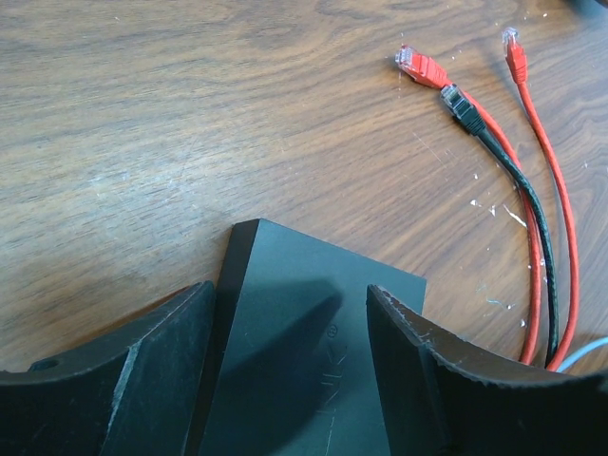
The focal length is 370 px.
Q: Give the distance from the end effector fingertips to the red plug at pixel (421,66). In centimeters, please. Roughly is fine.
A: 17
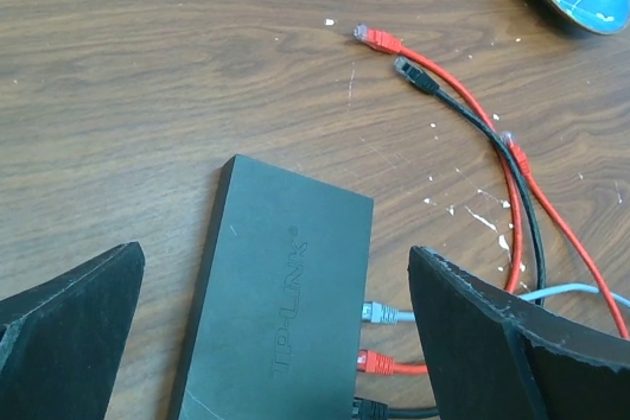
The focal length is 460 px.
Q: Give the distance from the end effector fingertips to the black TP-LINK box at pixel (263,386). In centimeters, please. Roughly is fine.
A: 13
